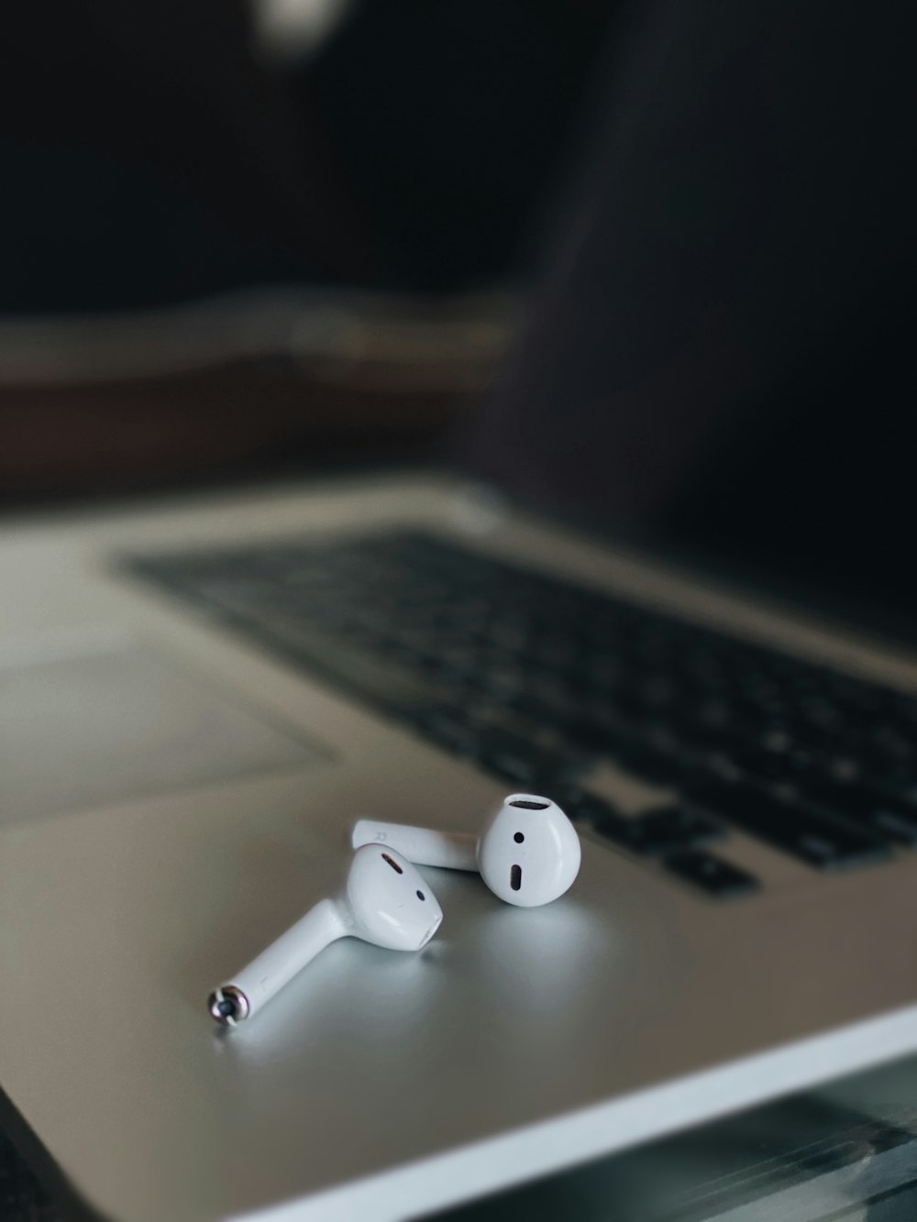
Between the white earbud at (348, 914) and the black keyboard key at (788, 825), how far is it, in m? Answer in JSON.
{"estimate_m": 0.089}
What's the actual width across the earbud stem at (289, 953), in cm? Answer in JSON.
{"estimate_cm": 0.6}
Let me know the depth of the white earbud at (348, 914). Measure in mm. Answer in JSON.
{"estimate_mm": 329}
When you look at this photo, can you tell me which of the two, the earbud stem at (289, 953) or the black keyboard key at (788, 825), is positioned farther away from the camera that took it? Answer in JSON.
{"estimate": "black keyboard key"}
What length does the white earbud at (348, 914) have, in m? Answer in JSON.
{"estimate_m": 0.038}
